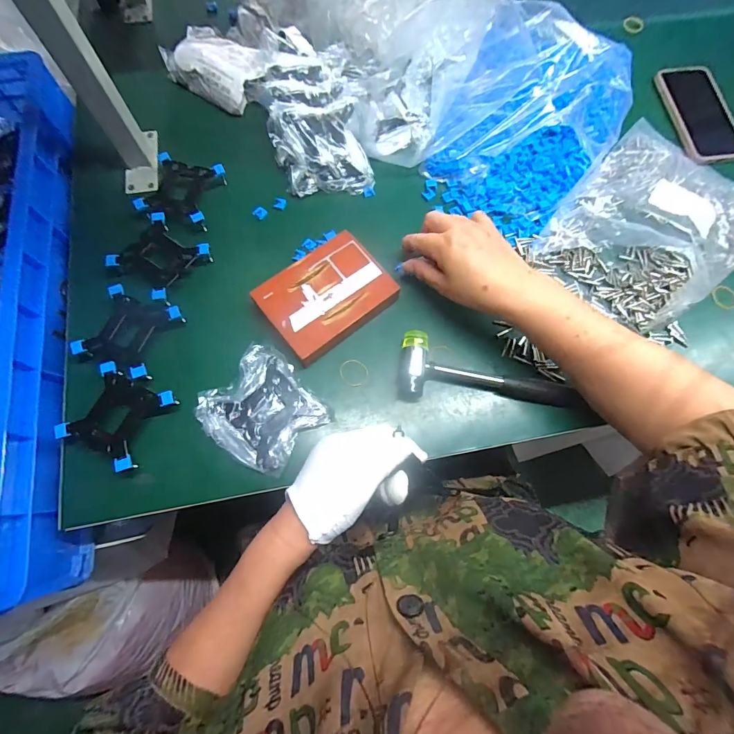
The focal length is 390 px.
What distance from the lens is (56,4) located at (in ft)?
1.162

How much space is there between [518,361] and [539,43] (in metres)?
0.505

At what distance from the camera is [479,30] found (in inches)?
20.80

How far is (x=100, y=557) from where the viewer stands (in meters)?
0.699

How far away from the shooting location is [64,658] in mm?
690

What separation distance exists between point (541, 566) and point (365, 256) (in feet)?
1.140

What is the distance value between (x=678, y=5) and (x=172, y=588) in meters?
1.604

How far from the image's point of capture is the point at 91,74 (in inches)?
16.02

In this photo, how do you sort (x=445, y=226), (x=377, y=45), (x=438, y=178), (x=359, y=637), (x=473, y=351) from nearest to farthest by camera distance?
(x=359, y=637)
(x=445, y=226)
(x=473, y=351)
(x=438, y=178)
(x=377, y=45)

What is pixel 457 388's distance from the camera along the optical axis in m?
0.440

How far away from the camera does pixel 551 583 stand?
23.9cm

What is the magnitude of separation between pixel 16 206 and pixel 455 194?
1.679ft

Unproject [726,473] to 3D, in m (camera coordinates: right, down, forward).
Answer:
(0.246, 0.073, 0.268)

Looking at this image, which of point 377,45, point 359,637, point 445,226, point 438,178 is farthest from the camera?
point 377,45

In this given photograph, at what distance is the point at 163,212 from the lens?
18.88 inches

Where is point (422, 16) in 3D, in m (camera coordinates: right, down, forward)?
(0.077, -0.485, 0.543)

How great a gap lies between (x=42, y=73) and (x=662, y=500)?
32.72 inches

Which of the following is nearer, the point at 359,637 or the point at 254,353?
the point at 359,637

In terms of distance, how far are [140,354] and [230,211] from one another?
0.211 metres

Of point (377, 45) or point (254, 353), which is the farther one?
point (377, 45)

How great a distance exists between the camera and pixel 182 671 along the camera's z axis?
0.316 metres

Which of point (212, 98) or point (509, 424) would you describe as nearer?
point (509, 424)

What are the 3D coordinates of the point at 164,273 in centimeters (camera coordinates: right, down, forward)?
(-23.5, -10.9, 45.4)
